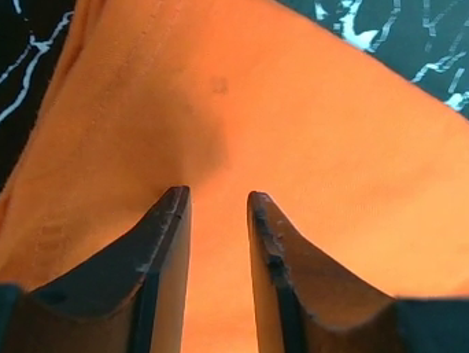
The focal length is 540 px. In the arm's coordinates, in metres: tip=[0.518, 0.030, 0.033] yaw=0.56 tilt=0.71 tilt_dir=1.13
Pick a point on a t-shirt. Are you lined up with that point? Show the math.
T-shirt: pixel (333, 168)
Going straight down, the gripper lands at: (196, 181)
Error right in the picture ≈ 0.056 m
Error up in the picture ≈ -0.015 m, ignoring height (the point only appears above the landing spot because of the viewpoint)
Picture right, in the arm's axes = (cos(yaw), sin(yaw)) = (cos(0.56), sin(0.56)) = (0.847, 0.531)
Picture up, in the arm's axes = (-sin(yaw), cos(yaw)) = (-0.531, 0.847)
Move = error right × picture right + error up × picture up = 0.056 × (0.847, 0.531) + (-0.015) × (-0.531, 0.847) = (0.055, 0.017) m
Goal = tip + move = (0.518, 0.030) + (0.055, 0.017) = (0.573, 0.047) m
Length of the move = √(0.055² + 0.017²) = 0.058 m
Lined up (within 0.02 m)? 0.058 ≥ 0.02, so no
